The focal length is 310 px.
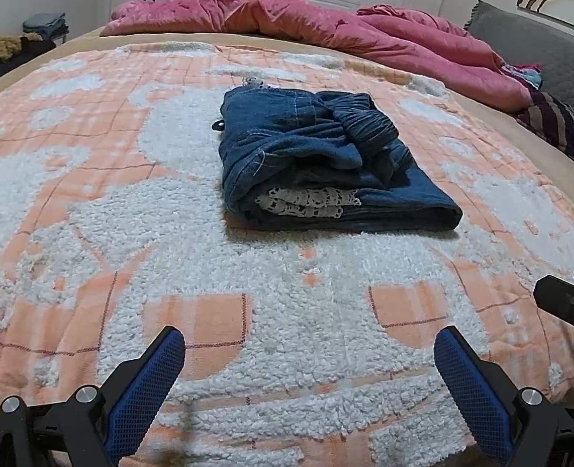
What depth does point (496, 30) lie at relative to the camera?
1339 mm

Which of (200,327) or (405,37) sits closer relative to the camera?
(200,327)

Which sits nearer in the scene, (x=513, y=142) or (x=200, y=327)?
(x=200, y=327)

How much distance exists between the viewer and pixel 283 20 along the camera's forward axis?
85.2cm

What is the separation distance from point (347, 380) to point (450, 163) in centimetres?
31.7

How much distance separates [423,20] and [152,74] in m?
1.268

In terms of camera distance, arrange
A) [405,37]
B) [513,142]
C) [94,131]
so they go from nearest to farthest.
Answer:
[94,131], [513,142], [405,37]

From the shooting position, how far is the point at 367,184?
215mm

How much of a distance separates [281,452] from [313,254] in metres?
0.117

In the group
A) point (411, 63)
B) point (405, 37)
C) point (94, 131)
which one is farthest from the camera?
point (405, 37)

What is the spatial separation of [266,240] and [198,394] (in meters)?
0.102

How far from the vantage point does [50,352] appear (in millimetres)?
116

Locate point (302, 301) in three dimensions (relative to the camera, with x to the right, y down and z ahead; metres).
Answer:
(0.008, 0.037, 0.165)

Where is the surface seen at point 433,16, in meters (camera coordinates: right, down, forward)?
(0.667, -1.038, 1.077)

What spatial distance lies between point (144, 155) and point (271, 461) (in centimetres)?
24.8

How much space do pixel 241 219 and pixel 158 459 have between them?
0.477ft

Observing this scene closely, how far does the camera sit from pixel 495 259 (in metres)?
0.218

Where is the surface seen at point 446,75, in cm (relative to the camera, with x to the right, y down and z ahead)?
(52.3, -53.8, 84.1)

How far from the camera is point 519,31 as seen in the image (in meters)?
1.165

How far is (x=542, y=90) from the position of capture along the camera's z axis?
1.077 m

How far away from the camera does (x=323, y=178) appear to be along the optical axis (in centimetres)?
19.8

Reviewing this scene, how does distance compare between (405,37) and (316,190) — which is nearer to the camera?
(316,190)

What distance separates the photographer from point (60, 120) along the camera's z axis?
11.01 inches
